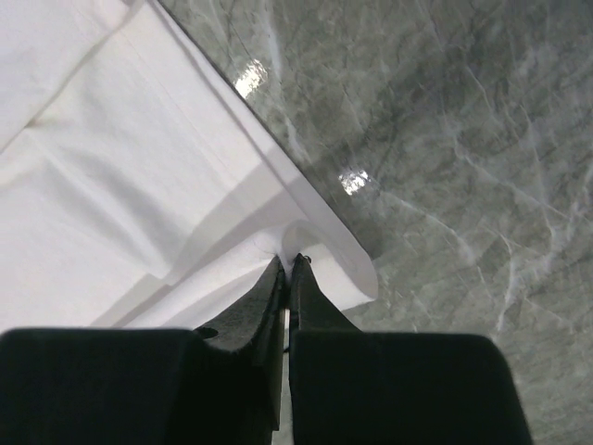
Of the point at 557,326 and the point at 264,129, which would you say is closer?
the point at 264,129

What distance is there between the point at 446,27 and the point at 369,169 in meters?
0.065

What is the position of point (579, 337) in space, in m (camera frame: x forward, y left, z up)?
(0.208, -0.159, -0.068)

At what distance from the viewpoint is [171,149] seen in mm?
182

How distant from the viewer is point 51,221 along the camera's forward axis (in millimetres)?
221

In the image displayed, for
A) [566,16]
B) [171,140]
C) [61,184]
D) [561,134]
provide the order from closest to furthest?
[566,16] → [561,134] → [171,140] → [61,184]

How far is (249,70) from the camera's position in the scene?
157 mm

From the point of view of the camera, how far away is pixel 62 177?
7.92 inches

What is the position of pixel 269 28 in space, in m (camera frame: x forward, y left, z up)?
(0.147, 0.014, 0.078)

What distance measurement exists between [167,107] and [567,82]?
17.0 centimetres

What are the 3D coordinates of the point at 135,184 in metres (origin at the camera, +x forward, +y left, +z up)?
(0.197, 0.091, 0.019)

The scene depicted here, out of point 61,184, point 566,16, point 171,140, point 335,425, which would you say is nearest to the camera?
point 335,425

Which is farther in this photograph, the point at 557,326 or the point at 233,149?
the point at 557,326

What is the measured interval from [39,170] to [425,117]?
205 millimetres

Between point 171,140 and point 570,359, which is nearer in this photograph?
point 171,140

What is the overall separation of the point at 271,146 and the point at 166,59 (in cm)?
5.9

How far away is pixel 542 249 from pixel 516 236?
1.6cm

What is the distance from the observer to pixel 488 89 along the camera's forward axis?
147mm

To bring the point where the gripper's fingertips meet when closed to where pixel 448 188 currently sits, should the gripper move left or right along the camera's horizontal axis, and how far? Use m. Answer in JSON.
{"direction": "right", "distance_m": 0.074}

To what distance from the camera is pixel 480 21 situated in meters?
0.135

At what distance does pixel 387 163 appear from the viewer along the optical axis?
0.559 ft

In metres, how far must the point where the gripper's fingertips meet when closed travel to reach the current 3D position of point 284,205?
0.048

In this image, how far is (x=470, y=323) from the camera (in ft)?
0.705

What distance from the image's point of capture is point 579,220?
170 millimetres

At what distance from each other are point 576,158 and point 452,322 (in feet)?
0.361

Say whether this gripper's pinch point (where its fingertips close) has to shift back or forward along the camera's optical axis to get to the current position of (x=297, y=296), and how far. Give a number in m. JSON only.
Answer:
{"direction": "back", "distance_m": 0.049}

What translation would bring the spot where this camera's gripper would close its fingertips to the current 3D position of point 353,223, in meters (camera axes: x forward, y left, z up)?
(0.041, -0.031, 0.017)
